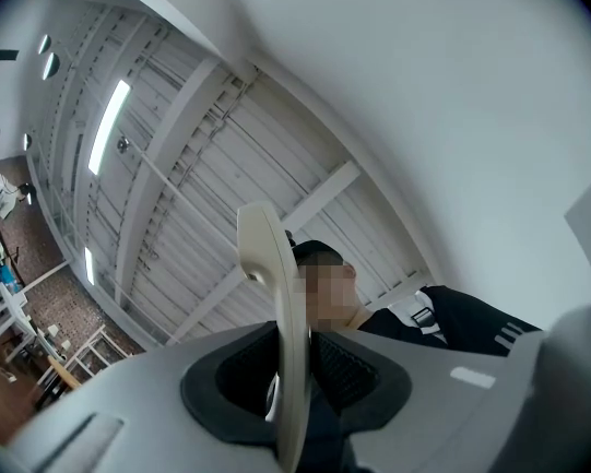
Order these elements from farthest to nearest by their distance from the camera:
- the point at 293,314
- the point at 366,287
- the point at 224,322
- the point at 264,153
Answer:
the point at 224,322
the point at 366,287
the point at 264,153
the point at 293,314

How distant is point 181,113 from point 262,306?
2611 mm

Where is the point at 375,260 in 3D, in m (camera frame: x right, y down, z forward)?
(0.954, 0.281, 1.846)

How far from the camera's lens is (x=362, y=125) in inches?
39.00

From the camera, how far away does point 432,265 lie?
4.450ft

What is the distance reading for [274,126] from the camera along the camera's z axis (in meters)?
1.47

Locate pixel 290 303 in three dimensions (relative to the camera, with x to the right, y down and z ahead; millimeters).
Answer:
(-3, 40, 94)

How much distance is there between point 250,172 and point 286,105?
0.77 m

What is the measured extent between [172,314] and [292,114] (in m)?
3.96

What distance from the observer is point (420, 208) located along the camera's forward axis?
1119 millimetres

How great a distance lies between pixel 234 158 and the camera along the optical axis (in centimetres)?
162.0

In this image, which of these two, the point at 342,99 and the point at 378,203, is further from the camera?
the point at 378,203

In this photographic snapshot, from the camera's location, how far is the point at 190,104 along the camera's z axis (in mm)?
1182

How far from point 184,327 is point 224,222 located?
2407mm

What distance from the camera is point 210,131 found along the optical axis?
1.52 metres

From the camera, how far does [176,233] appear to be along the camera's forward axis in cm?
204.1

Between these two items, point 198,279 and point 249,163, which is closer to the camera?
point 249,163

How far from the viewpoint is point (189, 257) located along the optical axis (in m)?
2.16

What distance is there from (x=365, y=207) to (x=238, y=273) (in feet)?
5.47

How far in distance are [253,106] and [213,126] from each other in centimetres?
49.2

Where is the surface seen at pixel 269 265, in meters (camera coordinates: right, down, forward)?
(-0.016, 0.018, 0.099)

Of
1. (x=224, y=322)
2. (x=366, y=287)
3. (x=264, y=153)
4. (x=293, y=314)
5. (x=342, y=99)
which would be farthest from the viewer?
(x=224, y=322)

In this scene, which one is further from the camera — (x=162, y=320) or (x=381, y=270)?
(x=162, y=320)
